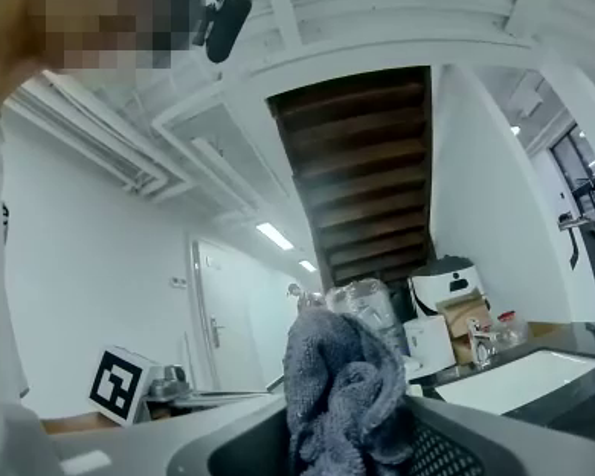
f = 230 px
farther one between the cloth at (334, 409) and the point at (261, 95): The point at (261, 95).
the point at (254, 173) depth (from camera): 2.56 m.
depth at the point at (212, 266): 2.78 m.
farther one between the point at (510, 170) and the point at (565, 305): The point at (510, 170).
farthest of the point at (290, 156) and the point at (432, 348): The point at (290, 156).
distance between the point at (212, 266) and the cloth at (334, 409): 2.91 m.
